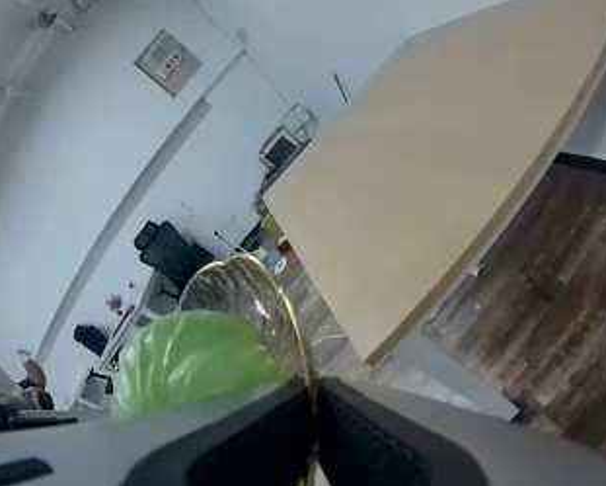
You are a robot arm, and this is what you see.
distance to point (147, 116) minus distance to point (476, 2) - 1.96 m
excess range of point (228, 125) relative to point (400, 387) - 1.87 m
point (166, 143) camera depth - 2.86 m
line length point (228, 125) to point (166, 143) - 0.69 m
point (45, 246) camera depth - 2.84 m
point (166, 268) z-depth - 2.95 m
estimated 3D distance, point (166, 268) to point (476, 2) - 3.19 m
